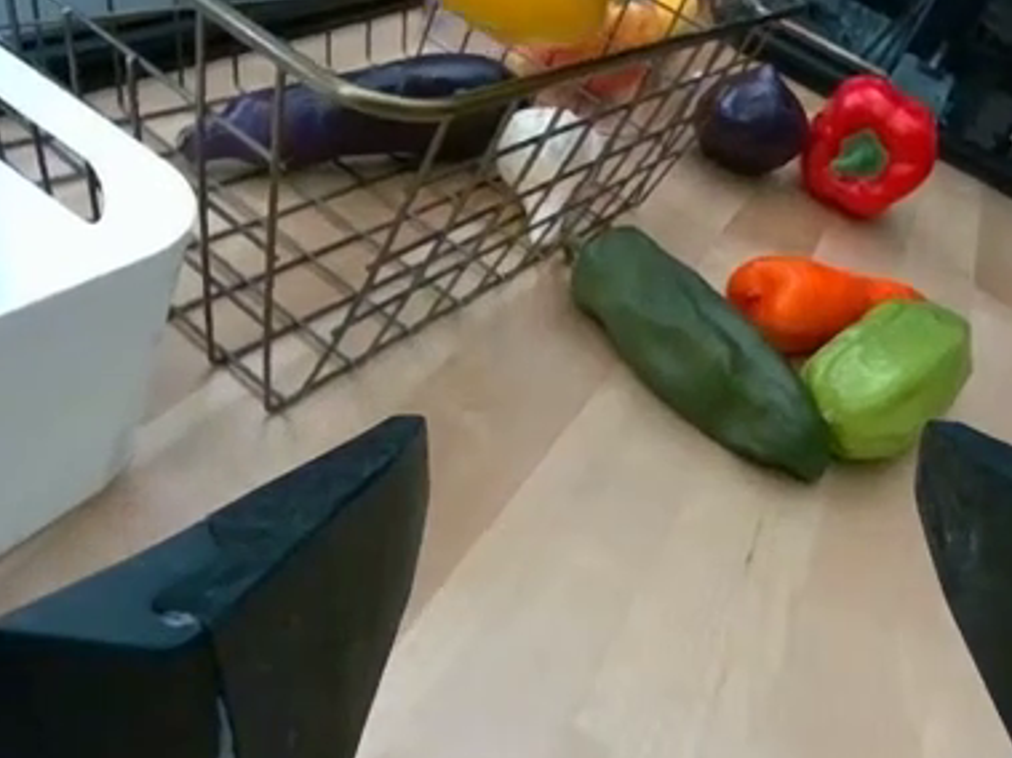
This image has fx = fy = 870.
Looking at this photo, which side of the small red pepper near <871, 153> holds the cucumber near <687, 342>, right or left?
Left
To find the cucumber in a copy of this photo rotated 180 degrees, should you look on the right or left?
Left
